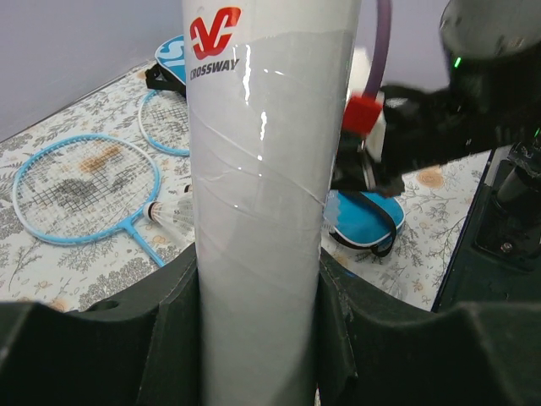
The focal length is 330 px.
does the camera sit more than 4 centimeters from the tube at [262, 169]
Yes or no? yes
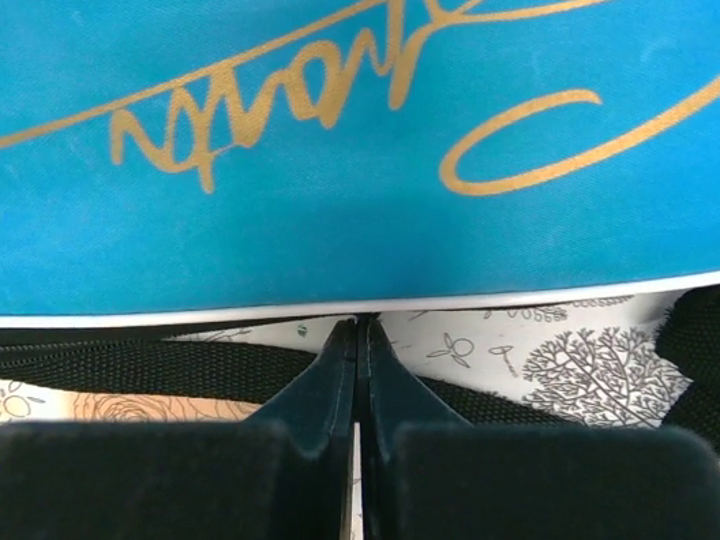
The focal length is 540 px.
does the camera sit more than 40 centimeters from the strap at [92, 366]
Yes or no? no
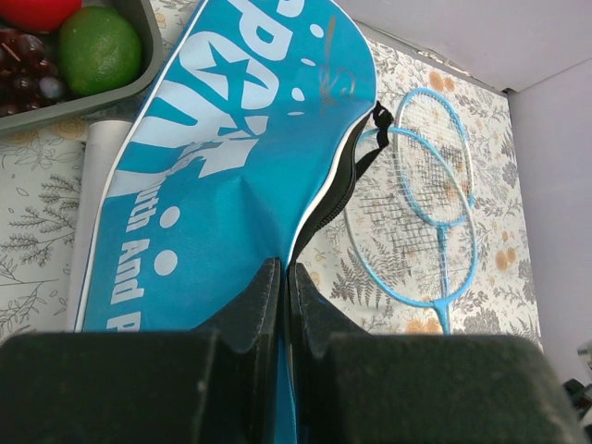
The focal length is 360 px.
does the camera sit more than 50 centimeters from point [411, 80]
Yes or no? yes
